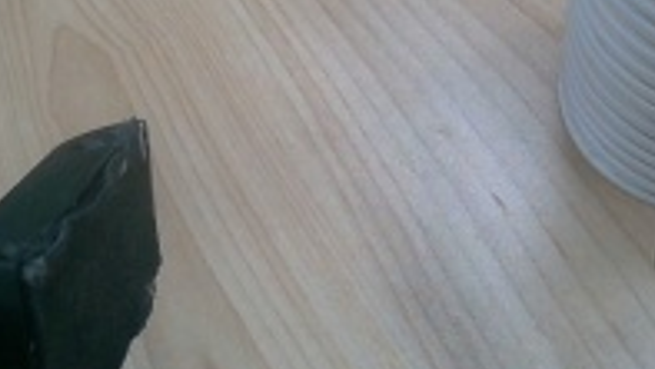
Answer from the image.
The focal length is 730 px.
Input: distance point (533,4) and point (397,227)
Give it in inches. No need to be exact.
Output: 3 in.
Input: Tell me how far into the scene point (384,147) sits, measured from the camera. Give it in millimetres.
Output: 192 mm.
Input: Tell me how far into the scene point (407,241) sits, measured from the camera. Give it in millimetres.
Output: 178 mm.
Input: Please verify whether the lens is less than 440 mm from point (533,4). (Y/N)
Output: Y.
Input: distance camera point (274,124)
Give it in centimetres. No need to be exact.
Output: 20 cm.
